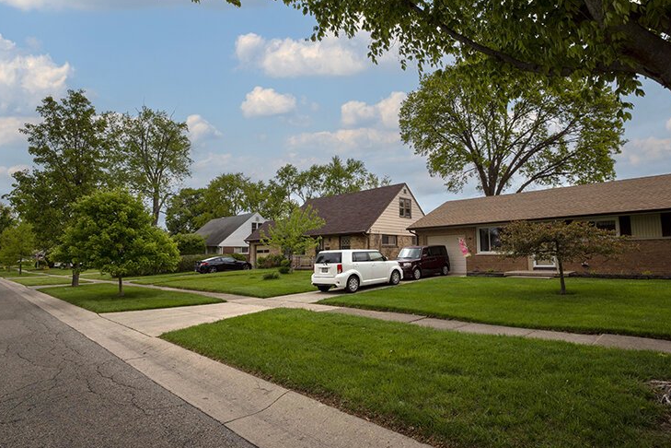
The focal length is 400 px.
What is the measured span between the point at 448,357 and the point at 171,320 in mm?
7769

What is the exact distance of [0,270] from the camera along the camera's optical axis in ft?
213

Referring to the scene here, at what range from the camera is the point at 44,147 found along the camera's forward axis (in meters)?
24.7

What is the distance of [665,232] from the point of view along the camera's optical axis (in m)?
16.5

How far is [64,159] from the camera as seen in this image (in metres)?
25.1

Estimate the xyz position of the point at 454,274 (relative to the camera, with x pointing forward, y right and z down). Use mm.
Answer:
(23305, 6953, 2942)

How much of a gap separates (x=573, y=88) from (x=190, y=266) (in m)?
36.9

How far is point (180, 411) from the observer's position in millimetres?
4441

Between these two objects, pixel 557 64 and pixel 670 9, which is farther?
pixel 557 64

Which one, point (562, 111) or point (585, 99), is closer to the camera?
point (585, 99)

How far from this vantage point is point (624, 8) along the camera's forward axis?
3.47 metres

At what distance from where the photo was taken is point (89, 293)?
18979 mm

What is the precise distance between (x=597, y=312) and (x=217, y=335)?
816 centimetres

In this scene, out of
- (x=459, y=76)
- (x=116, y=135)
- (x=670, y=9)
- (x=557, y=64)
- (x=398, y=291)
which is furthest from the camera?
(x=116, y=135)

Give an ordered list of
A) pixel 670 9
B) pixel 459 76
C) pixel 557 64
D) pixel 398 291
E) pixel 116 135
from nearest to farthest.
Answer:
pixel 670 9 < pixel 557 64 < pixel 459 76 < pixel 398 291 < pixel 116 135

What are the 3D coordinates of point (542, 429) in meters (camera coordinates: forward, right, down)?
(3.47, 1.81, 1.79)

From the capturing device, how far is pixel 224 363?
247 inches

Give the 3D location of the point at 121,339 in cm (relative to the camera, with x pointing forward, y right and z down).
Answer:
(853, -456, 247)

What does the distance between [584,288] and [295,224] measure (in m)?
18.3

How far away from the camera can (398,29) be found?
7154 millimetres

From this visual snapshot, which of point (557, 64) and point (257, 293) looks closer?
point (557, 64)

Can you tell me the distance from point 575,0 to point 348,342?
563 cm

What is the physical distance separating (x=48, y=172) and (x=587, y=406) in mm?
29129
